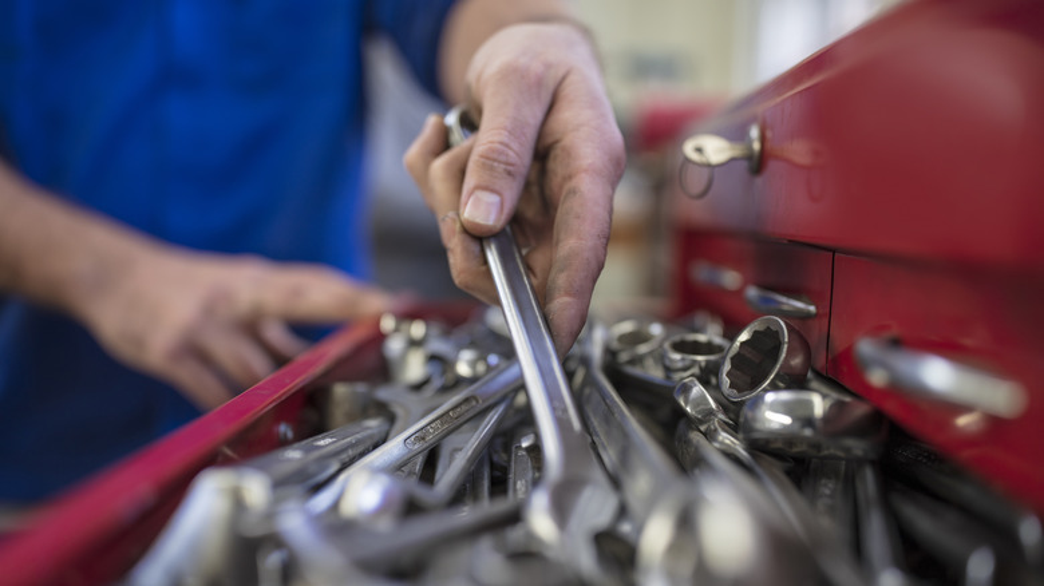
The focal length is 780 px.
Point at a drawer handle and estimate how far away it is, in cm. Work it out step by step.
Pixel: (938, 377)
Edges: (855, 352), (1025, 404)
Apparent size = √((1025 - 855)² + (404 - 352)²) = 178 px
True size ≈ 7.2 cm
Depth = focal length × true size / apparent size = 780 × 7.2 / 178 = 31.6 cm
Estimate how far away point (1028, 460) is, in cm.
30.0
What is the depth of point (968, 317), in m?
0.332
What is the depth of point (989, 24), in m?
0.303
